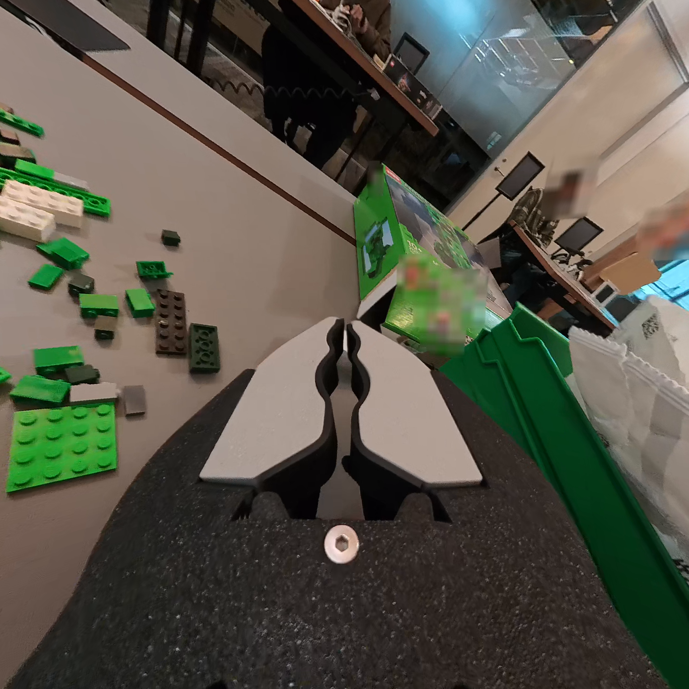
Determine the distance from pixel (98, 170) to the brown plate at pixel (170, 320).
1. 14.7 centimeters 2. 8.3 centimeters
1.
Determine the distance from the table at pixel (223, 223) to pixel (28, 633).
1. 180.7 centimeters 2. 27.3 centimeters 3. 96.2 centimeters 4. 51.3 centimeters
2.
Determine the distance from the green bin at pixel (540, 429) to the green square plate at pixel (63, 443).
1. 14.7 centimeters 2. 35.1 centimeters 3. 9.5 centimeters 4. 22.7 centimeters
4.
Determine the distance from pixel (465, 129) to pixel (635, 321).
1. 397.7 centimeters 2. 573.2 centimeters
1.
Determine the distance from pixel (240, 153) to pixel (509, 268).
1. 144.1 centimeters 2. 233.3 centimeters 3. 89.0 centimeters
2.
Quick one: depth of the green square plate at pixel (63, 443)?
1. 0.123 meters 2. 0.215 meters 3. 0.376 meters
1.
